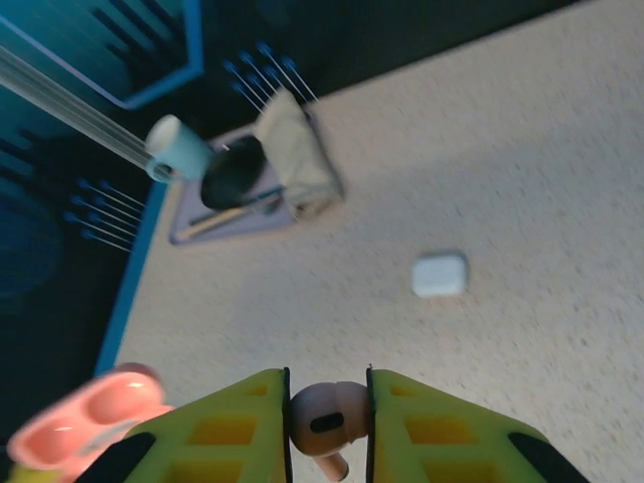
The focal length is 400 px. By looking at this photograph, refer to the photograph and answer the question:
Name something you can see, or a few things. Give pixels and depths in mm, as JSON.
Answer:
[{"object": "shut white case", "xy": [440, 275], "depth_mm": 417}, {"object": "salmon-pink earbud", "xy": [327, 414], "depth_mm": 84}]

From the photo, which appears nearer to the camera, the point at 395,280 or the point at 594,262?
the point at 594,262

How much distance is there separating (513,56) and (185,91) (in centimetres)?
53.3

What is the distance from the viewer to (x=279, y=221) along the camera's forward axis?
607mm

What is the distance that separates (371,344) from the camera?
451mm

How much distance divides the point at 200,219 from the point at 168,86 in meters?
0.245

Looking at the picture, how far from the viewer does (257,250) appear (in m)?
0.616

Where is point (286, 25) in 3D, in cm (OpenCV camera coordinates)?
(-5.4, -31.7, 56.4)

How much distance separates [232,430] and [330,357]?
41.4cm

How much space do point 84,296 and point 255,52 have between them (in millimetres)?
547

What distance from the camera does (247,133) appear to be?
0.755m

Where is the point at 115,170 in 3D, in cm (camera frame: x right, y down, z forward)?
(-44.2, -15.9, 83.1)

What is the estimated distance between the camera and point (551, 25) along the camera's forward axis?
0.489m

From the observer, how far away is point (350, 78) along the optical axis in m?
0.637

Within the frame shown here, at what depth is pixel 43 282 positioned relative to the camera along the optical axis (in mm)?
690

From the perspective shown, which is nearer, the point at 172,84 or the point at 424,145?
the point at 424,145

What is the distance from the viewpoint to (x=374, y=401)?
73mm

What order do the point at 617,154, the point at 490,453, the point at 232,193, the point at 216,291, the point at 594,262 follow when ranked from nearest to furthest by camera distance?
the point at 490,453 → the point at 594,262 → the point at 617,154 → the point at 216,291 → the point at 232,193
